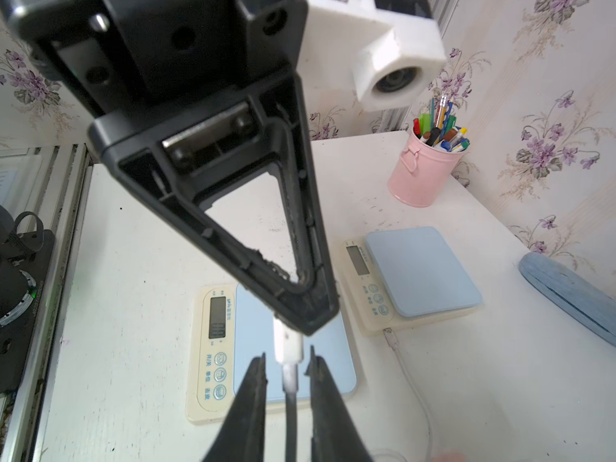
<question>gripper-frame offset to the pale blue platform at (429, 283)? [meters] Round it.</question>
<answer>It's 0.19 m right, 0.15 m down and 0.23 m forward.</answer>
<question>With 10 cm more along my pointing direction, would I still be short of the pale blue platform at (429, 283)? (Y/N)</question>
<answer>Y</answer>
